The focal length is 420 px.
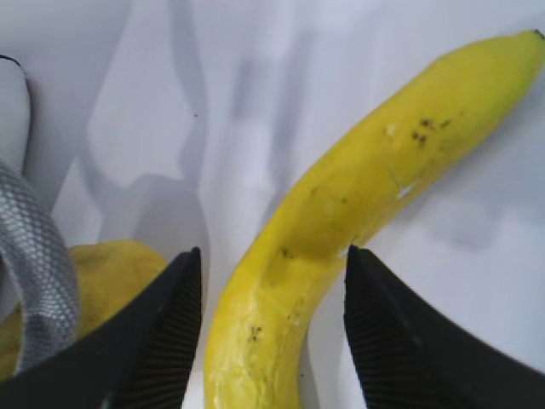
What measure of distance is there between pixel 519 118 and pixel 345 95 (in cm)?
6.7

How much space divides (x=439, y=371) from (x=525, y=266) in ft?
0.337

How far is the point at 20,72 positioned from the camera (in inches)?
10.66

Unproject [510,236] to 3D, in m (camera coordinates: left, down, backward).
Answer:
(-0.084, 0.017, -0.150)

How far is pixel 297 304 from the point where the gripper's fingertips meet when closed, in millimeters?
27

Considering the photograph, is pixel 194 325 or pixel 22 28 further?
pixel 22 28

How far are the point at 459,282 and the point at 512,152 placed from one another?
0.167ft

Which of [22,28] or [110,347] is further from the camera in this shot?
[22,28]

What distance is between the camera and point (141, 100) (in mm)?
229

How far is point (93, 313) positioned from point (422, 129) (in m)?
0.131

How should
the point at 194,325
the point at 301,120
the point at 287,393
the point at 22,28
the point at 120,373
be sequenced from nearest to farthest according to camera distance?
the point at 120,373 < the point at 194,325 < the point at 287,393 < the point at 301,120 < the point at 22,28

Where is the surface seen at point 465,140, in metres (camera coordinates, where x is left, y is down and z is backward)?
(-0.063, -0.016, -0.139)

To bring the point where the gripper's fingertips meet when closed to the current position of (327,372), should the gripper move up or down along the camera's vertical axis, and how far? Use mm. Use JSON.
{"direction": "down", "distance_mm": 48}

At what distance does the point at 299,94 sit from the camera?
0.627 ft

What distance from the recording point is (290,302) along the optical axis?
0.464 feet

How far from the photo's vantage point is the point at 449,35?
168 millimetres

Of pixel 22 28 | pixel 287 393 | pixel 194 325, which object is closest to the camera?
pixel 194 325

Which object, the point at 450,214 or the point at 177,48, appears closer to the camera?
the point at 450,214

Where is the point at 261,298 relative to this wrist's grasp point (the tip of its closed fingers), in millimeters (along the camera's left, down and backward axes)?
(3, 11, -19)

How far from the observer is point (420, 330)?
7.8 cm

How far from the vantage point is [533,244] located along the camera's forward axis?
147 millimetres

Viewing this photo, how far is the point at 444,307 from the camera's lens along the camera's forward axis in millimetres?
155

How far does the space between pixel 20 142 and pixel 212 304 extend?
0.163 metres

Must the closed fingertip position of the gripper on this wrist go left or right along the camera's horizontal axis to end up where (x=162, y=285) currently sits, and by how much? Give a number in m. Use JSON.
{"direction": "left", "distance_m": 0.024}

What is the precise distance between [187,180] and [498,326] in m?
0.146

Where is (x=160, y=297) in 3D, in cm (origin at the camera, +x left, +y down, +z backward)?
(2.4, 2.3, -8.9)

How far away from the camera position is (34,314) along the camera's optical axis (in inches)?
4.97
